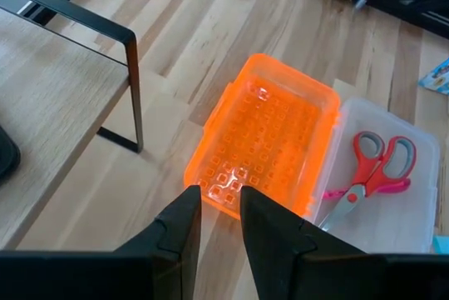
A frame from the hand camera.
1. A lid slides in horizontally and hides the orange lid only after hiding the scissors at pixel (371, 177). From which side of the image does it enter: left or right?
right
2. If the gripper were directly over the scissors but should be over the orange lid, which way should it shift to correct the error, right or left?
left
